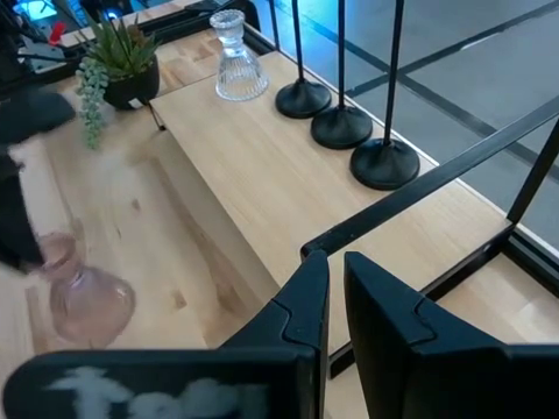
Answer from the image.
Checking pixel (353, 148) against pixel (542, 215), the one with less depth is pixel (353, 148).
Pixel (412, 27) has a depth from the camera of 94 in.
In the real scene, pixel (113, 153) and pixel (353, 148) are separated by 13 in, point to point.
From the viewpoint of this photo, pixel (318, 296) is 3 in away.
